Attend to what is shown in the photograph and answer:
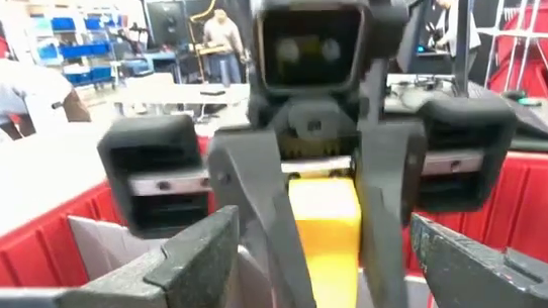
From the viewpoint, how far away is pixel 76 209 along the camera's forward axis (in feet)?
1.18

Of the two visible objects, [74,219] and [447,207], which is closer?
[447,207]

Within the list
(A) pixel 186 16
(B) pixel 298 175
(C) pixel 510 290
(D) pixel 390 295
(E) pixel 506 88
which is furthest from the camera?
(A) pixel 186 16

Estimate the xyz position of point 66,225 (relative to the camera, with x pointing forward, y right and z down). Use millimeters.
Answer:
(348, -215, 75)

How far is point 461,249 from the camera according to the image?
2.83 inches

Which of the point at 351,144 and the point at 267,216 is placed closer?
the point at 267,216

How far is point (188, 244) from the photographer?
0.254 feet

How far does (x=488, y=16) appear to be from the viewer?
8.126 feet

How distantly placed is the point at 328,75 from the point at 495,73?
2.82 m

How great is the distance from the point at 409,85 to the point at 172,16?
333.0 cm

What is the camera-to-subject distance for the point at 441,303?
82mm

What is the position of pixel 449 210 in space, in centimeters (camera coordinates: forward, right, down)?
(17.0, 9.5, 3.0)

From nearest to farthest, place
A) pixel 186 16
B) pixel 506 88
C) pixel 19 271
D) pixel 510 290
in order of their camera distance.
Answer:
pixel 510 290 → pixel 19 271 → pixel 506 88 → pixel 186 16

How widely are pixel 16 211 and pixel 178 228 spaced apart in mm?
694

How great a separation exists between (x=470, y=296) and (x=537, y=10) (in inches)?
95.43

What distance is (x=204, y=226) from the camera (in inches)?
3.52

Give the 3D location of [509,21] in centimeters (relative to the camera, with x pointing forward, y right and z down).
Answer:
(217.5, 162.5, -91.6)

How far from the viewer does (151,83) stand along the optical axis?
108.18 inches

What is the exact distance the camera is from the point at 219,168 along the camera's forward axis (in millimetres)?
138

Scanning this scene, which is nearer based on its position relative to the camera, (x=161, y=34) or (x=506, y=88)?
(x=506, y=88)

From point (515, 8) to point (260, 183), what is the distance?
2.78m

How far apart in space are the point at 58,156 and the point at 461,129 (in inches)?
43.24

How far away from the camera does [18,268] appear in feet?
1.01
